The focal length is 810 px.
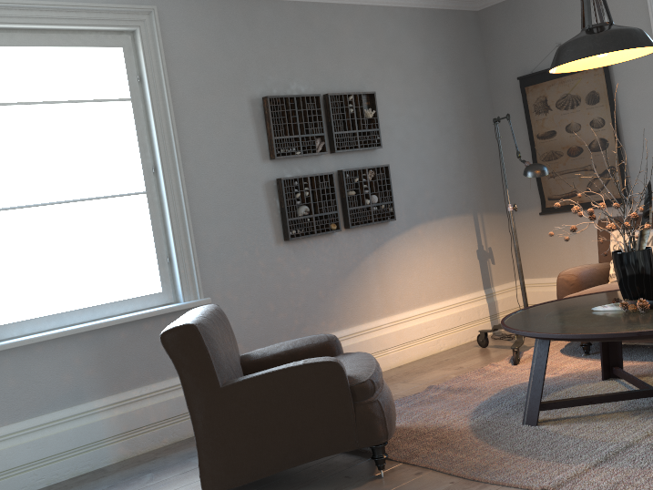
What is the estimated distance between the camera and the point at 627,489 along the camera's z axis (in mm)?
2989

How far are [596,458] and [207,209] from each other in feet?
8.70

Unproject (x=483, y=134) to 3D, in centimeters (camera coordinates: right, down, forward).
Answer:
(130, -92, 679)

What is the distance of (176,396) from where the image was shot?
4670 mm

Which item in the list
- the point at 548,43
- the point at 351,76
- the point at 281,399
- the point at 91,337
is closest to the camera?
the point at 281,399

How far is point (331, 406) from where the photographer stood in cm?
343

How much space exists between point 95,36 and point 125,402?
210cm

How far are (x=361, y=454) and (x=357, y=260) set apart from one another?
2.06 metres

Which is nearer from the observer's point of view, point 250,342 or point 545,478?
point 545,478

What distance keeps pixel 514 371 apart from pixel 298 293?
1.44 meters

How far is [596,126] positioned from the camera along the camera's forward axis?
244 inches

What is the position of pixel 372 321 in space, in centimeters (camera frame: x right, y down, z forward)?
(32, 54, 579)

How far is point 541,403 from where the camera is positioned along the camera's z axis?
3949 mm

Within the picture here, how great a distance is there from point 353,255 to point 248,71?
1479 mm

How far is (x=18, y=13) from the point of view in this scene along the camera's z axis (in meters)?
4.23

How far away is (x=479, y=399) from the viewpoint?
4.51 m

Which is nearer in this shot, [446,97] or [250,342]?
[250,342]

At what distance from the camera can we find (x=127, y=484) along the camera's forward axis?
3962mm

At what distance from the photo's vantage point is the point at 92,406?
14.2ft

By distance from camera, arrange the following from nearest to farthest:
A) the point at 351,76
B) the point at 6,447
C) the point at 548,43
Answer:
the point at 6,447
the point at 351,76
the point at 548,43

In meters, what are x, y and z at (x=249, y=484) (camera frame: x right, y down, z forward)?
(-0.35, 1.09, 3.68)

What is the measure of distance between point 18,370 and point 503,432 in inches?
96.2
